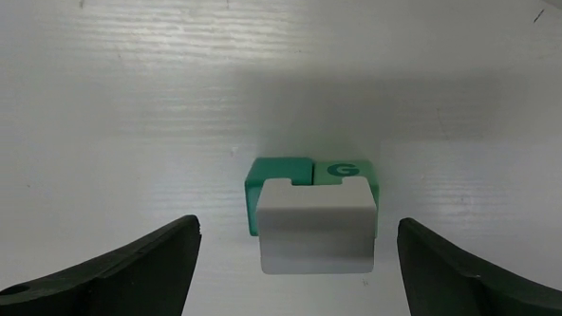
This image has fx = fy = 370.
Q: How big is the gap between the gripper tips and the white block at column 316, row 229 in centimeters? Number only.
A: 1.2
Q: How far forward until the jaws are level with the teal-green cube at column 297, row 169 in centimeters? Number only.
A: 3.5
